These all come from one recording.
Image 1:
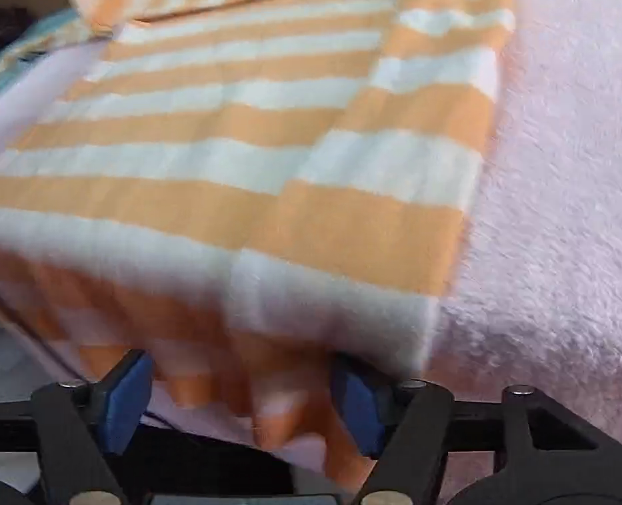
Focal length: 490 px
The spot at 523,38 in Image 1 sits 22.3 centimetres from the camera.
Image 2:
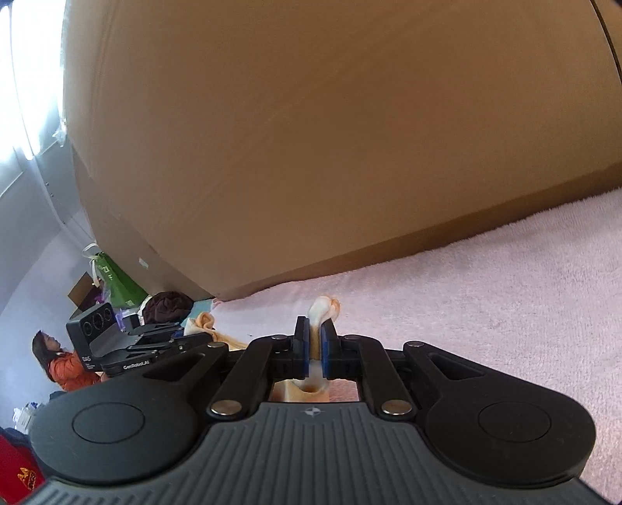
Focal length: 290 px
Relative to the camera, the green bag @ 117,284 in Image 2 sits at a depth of 115.9 centimetres.
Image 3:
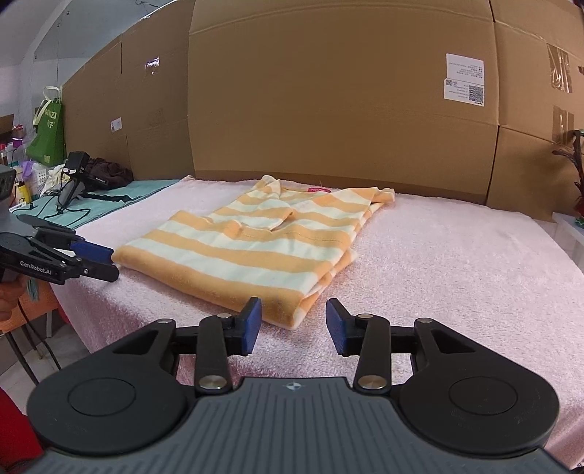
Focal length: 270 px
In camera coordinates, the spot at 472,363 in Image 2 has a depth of 7.2 centimetres.
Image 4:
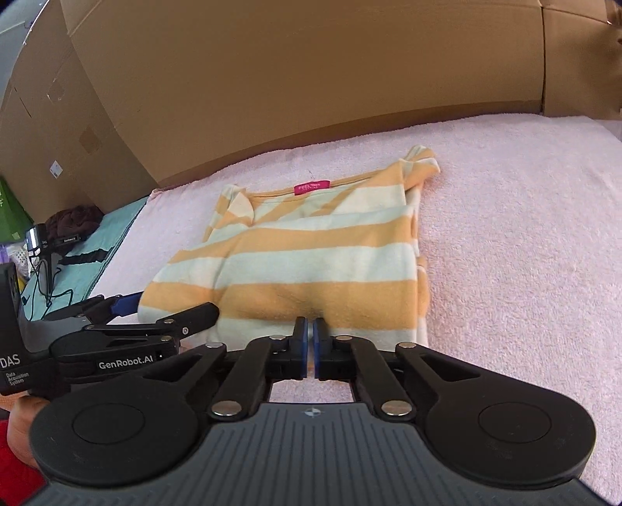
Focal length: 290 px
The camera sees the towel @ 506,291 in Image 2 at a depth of 14.7 centimetres.
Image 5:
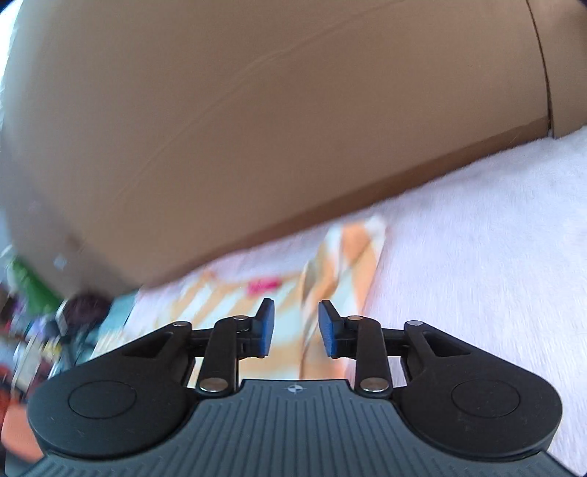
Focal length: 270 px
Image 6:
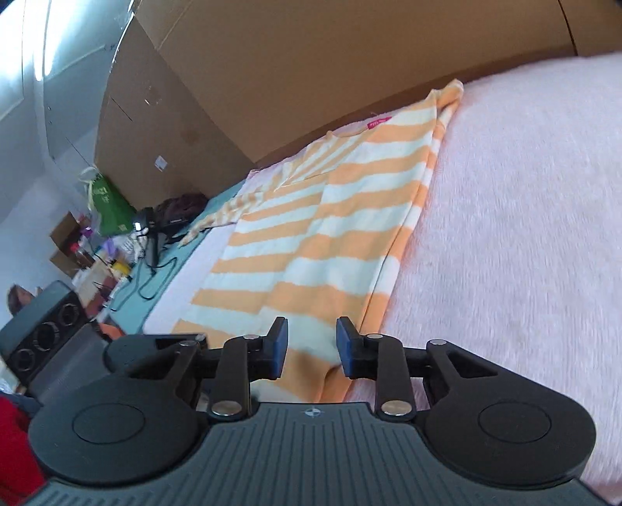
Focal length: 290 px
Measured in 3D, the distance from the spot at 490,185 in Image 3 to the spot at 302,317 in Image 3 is 45.9 centimetres.
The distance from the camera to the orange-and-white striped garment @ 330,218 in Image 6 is 27.8 centimetres.
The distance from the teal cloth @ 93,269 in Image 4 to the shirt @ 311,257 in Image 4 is 49.1 centimetres.
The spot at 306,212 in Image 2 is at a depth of 29.2 centimetres.
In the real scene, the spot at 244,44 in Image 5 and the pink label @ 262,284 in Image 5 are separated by 25.9 centimetres, point to point.
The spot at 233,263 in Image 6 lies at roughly 36.4 centimetres from the camera.
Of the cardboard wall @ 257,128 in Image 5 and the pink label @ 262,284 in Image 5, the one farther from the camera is the pink label.
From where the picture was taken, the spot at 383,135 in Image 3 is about 45.1 centimetres away.
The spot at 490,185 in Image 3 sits 41.3 centimetres from the camera.
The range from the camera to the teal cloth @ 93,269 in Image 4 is 43.6 centimetres.
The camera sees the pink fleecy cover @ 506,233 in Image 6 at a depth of 15.3 centimetres.
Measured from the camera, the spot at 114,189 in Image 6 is 116.5 centimetres away.
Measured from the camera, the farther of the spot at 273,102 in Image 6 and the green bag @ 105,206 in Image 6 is the green bag @ 105,206 in Image 6.
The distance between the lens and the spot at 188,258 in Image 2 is 51.1 centimetres.
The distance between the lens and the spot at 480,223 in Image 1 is 15.6 centimetres.
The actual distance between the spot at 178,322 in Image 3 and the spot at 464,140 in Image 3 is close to 50.6 centimetres.
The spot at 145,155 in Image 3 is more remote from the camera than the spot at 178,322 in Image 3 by 53.7 centimetres.
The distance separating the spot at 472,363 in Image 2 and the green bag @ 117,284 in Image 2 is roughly 148.2 centimetres.
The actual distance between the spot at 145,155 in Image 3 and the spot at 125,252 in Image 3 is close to 61.4 centimetres.
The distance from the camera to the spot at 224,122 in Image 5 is 26.2 centimetres.
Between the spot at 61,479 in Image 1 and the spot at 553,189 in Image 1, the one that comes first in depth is the spot at 61,479 in Image 1.
